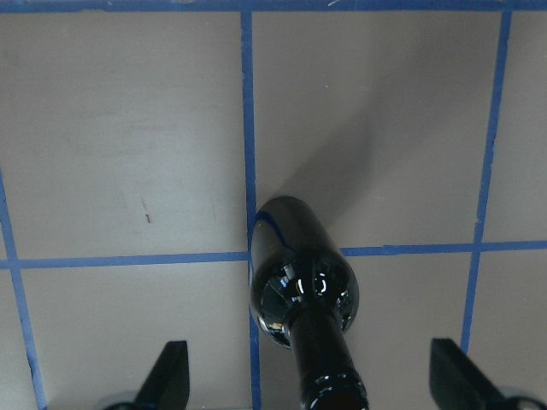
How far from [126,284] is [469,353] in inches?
15.50

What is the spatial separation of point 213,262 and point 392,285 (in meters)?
0.20

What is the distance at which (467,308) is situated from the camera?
0.44 metres

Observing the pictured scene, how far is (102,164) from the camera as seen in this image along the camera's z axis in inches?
14.81

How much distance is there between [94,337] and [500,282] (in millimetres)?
447

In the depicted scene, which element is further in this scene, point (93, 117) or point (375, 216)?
point (375, 216)

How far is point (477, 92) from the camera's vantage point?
38.0 cm

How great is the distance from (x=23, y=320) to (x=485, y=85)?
0.52 meters

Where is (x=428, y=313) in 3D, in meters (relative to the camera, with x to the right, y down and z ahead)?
(0.169, 0.121, 0.441)

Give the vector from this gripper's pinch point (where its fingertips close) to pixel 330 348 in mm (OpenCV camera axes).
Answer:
(14, 12, 34)

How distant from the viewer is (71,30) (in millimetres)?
344

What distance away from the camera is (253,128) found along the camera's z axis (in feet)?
1.24

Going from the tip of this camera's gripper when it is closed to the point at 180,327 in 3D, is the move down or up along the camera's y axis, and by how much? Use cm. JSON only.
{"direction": "down", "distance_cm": 7.5}

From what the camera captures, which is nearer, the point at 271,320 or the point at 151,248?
the point at 271,320

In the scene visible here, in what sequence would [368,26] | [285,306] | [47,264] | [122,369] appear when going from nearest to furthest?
[285,306] < [368,26] < [47,264] < [122,369]

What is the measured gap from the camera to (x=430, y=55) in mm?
369

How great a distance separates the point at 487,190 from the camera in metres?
0.41

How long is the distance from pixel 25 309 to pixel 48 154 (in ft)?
0.55

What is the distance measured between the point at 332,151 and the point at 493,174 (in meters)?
0.17

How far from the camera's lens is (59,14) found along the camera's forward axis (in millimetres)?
341

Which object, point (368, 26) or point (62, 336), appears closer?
point (368, 26)

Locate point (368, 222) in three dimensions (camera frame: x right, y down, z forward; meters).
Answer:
(0.095, 0.019, 0.408)

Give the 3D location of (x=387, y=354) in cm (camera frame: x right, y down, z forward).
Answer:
(12.6, 17.2, 45.2)

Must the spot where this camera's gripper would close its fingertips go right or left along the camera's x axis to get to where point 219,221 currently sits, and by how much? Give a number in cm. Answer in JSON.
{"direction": "left", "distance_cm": 7.0}

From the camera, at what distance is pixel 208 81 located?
1.190 ft

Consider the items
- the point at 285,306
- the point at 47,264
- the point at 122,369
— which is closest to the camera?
the point at 285,306

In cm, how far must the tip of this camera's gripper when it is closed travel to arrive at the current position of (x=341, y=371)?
3.0
